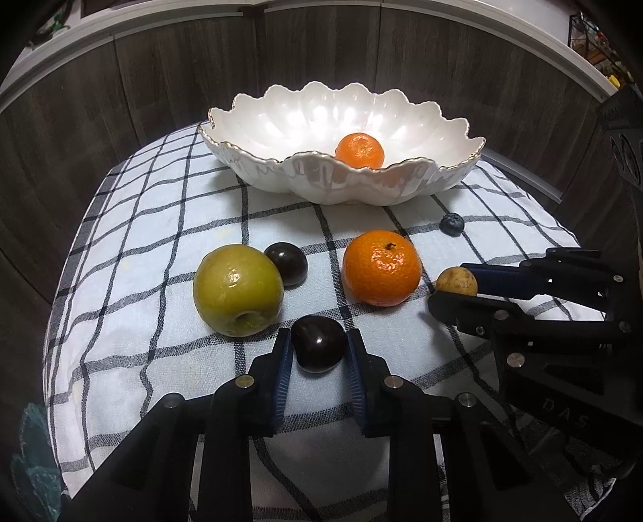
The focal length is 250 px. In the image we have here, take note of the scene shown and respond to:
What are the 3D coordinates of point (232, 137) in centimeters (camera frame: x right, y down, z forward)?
(-9.2, -14.7, 22.4)

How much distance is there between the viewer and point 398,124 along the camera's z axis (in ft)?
0.923

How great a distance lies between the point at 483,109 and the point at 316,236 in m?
0.575

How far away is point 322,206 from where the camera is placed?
0.205 meters

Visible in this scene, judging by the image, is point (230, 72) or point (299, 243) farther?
point (230, 72)

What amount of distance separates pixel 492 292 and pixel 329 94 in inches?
13.27

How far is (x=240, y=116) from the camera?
23.9cm

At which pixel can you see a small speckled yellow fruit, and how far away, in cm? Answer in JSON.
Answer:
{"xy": [456, 281], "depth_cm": 12.0}

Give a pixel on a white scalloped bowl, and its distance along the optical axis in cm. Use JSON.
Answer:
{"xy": [362, 181], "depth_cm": 14.3}

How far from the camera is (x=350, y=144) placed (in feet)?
0.640

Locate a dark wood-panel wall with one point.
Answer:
[201, 68]

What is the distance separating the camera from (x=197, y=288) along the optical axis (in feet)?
0.347

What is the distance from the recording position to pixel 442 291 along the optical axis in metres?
0.122

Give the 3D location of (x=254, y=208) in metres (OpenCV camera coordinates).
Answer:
(-0.055, -0.057, 0.205)

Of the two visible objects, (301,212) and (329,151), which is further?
(329,151)

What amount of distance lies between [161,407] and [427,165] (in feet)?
0.565

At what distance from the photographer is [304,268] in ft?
0.487

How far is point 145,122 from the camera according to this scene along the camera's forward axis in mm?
373

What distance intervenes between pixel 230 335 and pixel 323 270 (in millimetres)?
75

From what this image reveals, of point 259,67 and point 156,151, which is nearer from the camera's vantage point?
point 156,151

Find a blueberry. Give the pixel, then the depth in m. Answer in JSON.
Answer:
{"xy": [452, 224], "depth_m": 0.179}

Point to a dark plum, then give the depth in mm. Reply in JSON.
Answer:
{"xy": [287, 263], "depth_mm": 142}

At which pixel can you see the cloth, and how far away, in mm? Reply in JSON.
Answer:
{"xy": [161, 225], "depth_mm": 189}
